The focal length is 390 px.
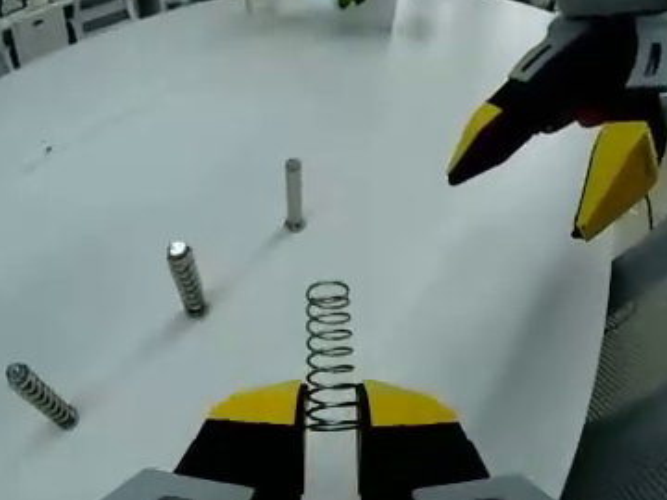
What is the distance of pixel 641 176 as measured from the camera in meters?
0.111

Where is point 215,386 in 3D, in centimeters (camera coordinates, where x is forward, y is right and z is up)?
(21.1, -6.8, -8.0)

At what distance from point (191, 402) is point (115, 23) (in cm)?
305.2

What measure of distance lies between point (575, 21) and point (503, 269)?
18.5 centimetres

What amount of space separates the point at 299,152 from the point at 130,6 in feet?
9.480

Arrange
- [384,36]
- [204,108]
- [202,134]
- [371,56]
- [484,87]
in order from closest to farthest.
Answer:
[202,134] → [204,108] → [484,87] → [371,56] → [384,36]

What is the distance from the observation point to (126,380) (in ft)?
0.679

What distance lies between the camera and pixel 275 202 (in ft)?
1.076

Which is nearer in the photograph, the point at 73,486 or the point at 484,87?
the point at 73,486

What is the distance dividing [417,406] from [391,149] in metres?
0.338

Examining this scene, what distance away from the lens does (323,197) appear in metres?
0.334

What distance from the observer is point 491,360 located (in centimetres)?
22.6

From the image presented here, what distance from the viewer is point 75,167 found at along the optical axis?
0.362 metres

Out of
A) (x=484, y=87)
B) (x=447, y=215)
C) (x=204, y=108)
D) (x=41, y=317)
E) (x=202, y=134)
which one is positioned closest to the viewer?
(x=41, y=317)

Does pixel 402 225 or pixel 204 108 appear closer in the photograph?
pixel 402 225

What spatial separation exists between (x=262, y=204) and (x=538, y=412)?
261 millimetres

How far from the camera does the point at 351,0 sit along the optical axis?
65.6 cm

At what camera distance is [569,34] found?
6.53 inches

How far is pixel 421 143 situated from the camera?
0.404 m

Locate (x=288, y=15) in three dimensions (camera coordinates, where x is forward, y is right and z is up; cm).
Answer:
(85.2, -11.8, 58.4)

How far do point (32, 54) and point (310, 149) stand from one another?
275.8cm

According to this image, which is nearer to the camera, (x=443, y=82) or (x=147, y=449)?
(x=147, y=449)

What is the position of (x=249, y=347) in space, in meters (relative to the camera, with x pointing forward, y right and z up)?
(0.232, -0.051, -0.060)
